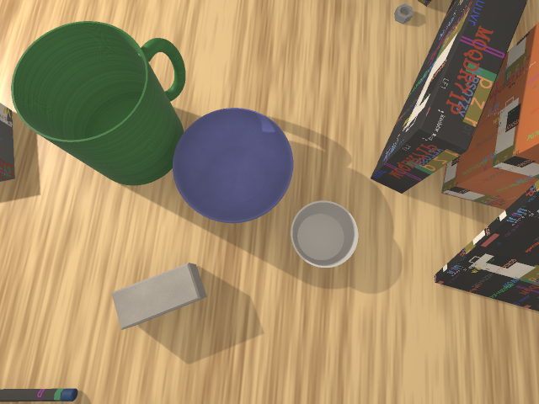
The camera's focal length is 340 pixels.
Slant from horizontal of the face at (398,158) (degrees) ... 90°
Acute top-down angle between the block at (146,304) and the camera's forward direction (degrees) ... 69°
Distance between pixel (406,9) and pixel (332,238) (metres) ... 0.257 m
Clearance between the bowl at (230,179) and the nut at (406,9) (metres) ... 0.188 m
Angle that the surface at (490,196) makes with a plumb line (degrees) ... 0°
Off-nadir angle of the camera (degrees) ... 13°
